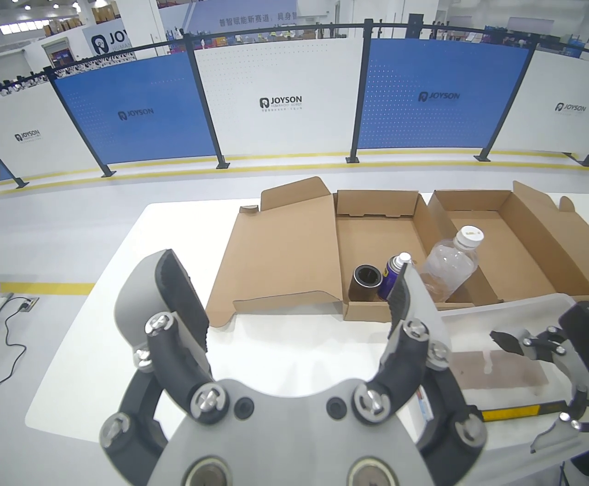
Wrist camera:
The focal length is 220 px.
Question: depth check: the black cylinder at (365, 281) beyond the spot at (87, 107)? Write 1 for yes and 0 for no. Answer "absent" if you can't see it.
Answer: 0

